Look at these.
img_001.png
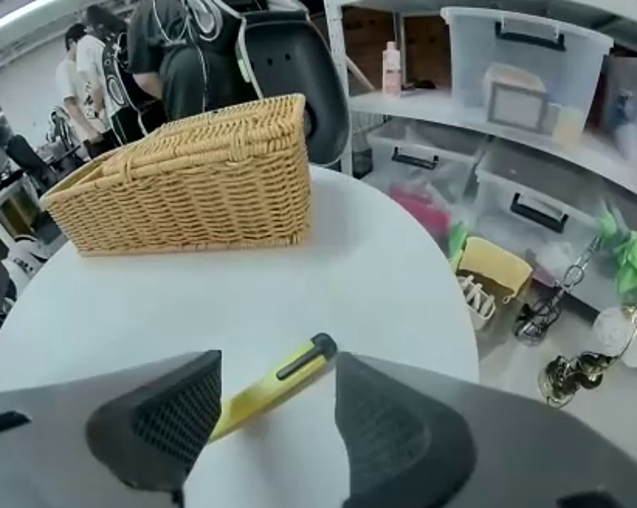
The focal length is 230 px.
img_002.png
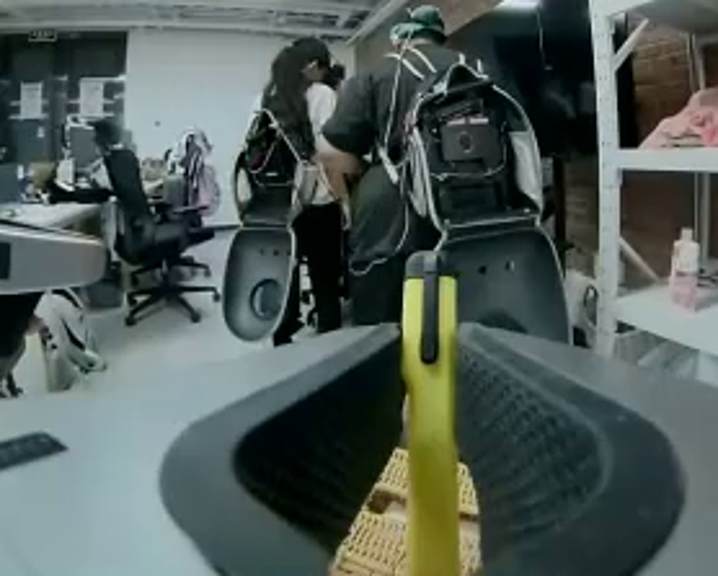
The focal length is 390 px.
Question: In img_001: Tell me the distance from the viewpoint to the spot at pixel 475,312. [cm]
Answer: 72.8

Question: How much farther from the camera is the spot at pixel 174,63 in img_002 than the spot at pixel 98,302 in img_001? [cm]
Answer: 424.9

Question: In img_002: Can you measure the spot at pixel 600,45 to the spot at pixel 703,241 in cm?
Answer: 90.3

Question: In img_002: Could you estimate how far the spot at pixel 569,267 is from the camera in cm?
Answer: 191.0

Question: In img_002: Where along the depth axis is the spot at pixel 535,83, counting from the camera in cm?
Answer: 127.5

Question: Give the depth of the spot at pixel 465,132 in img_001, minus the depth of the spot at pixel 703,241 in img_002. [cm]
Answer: -30.2

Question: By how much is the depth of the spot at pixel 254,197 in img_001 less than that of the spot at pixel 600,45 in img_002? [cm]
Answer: 59.7

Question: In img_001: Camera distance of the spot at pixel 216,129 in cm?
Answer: 16.4

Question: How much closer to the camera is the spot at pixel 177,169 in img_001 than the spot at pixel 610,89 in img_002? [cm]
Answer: 64.6

